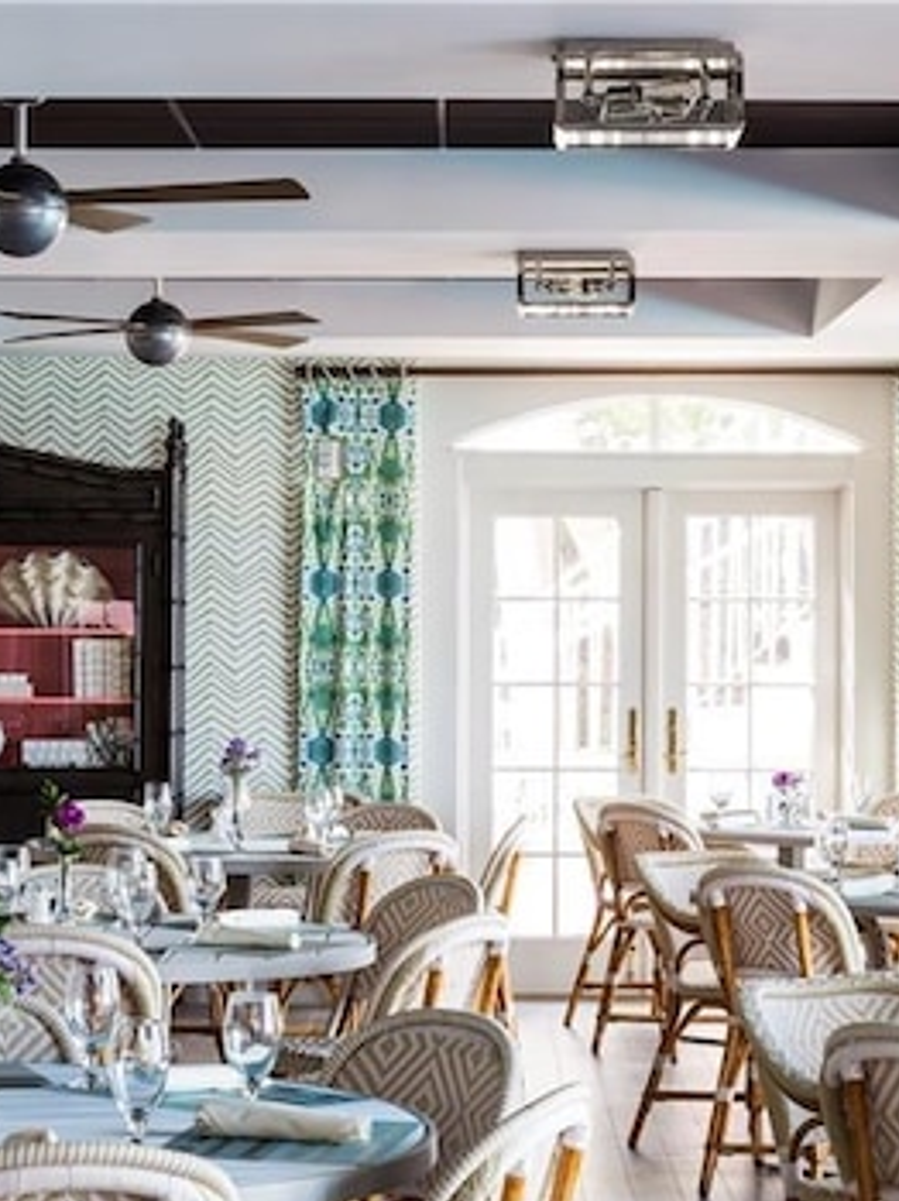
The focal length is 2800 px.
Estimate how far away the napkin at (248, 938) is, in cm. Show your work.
Edges: (196, 935), (301, 939)
Actual size ≈ 26.5 cm
Size in the image = √((301 - 196)² + (939 - 935)²) = 105 px
Depth = focal length · actual size / size in the image = 2800 · 26.5 / 105 = 706.7 cm
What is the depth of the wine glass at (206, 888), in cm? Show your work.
Edges: (201, 855), (206, 919)
Actual size ≈ 17.0 cm
Size in the image = √((206 - 201)² + (919 - 855)²) = 64 px
Depth = focal length · actual size / size in the image = 2800 · 17.0 / 64 = 743.8 cm
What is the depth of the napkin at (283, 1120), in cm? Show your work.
Edges: (196, 1114), (372, 1127)
Actual size ≈ 26.8 cm
Size in the image = √((372 - 196)² + (1127 - 1114)²) = 176 px
Depth = focal length · actual size / size in the image = 2800 · 26.8 / 176 = 426.4 cm
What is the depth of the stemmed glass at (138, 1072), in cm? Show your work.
Edges: (154, 1018), (133, 1140)
Actual size ≈ 18.4 cm
Size in the image = √((154 - 133)² + (1140 - 1018)²) = 124 px
Depth = focal length · actual size / size in the image = 2800 · 18.4 / 124 = 415.5 cm
